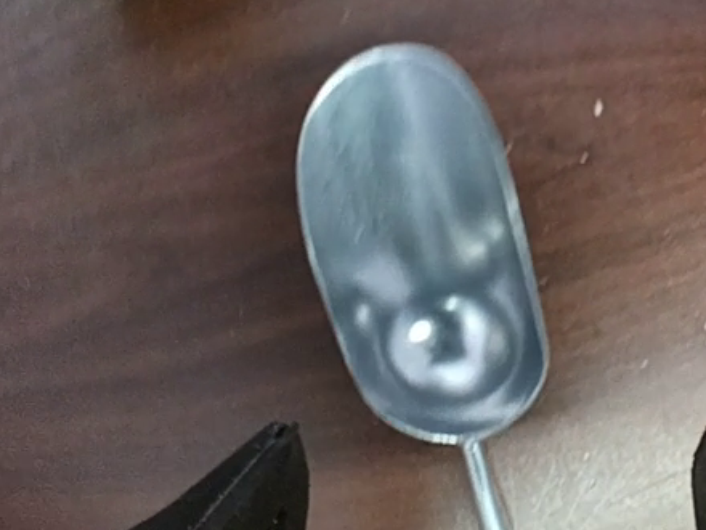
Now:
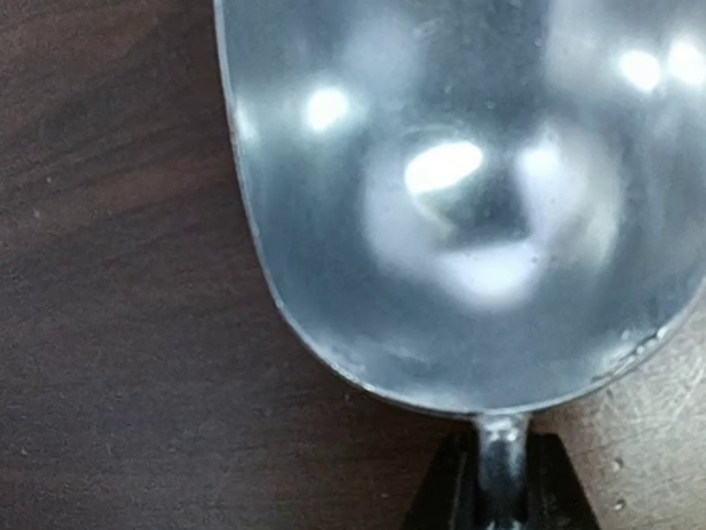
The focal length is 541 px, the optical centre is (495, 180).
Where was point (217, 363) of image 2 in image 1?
[357, 412]
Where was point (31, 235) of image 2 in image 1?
[226, 344]
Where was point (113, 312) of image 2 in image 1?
[288, 388]
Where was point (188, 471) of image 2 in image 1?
[333, 481]
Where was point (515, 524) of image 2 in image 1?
on the gripper
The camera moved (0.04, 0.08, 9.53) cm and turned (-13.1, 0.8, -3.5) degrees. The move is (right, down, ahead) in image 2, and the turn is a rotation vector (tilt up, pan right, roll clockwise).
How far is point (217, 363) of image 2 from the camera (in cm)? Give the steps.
Same point in image 1: (357, 412)
Lens distortion: too large to triangulate
Depth ≈ 9.4 cm
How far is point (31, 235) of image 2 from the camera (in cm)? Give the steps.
Same point in image 1: (226, 344)
Lens distortion: too large to triangulate
Depth ≈ 9.2 cm
